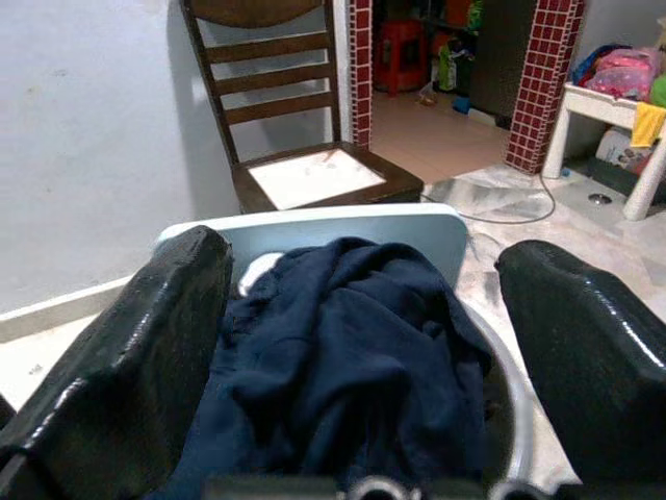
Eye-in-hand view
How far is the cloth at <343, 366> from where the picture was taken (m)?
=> 0.251 metres
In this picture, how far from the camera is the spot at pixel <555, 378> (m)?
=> 0.083 metres
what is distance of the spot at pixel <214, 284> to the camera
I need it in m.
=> 0.090 metres
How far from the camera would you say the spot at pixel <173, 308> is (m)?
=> 0.068 metres
